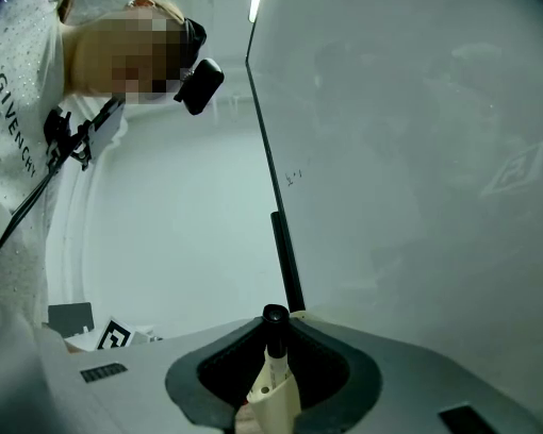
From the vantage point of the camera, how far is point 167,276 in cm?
132.4

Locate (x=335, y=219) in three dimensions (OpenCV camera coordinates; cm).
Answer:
(6.0, 0.2, 14.5)

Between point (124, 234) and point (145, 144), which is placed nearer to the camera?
point (124, 234)

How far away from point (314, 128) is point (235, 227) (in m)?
1.504

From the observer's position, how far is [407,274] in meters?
0.078

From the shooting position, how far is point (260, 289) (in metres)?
1.445

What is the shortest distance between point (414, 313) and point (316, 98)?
20.5 cm

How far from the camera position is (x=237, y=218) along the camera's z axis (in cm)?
162.9

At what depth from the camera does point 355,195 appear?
0.120 m

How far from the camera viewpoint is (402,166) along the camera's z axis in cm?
8.0

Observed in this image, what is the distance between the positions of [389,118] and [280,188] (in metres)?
0.196

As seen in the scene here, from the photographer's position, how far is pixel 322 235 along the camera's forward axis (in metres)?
0.168

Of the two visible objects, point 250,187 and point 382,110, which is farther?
point 250,187

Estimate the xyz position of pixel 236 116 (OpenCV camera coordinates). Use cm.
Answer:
(-48.4, -143.0, 210.0)

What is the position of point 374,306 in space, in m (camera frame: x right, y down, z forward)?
(0.080, 0.068, 0.100)

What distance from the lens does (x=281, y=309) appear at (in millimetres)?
100

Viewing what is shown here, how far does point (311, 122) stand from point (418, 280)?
0.175m

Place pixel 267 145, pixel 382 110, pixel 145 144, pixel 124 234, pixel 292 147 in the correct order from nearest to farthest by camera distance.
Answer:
1. pixel 382 110
2. pixel 292 147
3. pixel 267 145
4. pixel 124 234
5. pixel 145 144

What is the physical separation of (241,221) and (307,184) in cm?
148.0

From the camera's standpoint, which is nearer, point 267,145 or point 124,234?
point 267,145

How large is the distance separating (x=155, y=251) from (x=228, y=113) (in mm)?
2024

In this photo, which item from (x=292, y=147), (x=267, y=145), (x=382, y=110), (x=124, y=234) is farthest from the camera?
(x=124, y=234)

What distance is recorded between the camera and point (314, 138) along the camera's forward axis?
164 millimetres
